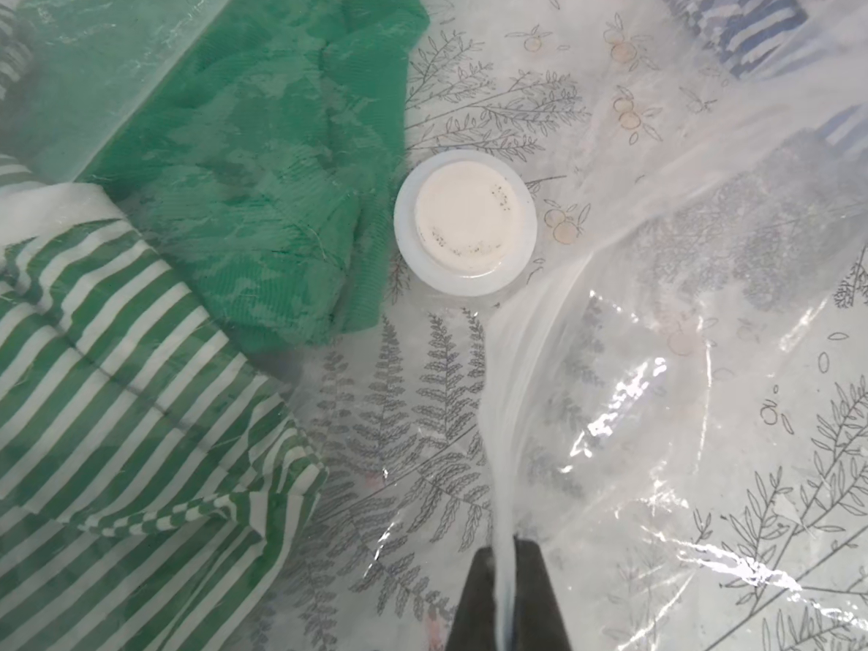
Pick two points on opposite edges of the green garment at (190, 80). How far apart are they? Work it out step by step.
True size ≈ 14.2 cm
Opposite edges: (38, 55), (402, 117)
Apparent size = √((402 − 38)² + (117 − 55)²) = 369 px
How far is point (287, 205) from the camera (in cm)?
17.7
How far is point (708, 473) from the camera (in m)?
0.16
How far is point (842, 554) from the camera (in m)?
0.16
